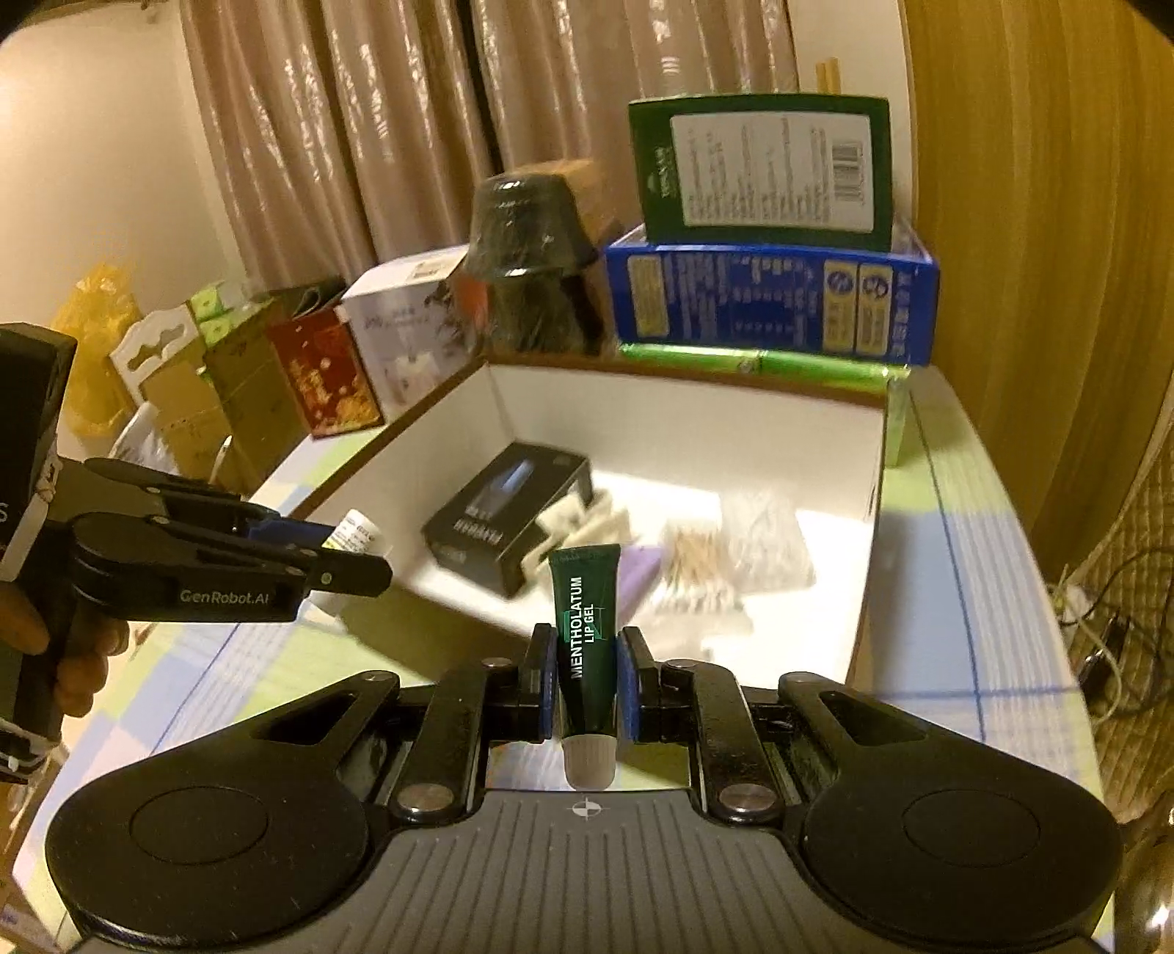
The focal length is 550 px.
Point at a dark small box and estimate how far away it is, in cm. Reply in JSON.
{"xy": [483, 534], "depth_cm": 39.8}
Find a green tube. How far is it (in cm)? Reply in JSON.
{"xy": [585, 571], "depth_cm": 12.3}
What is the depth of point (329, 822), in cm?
4.9
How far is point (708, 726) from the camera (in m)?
0.073
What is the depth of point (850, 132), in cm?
29.4
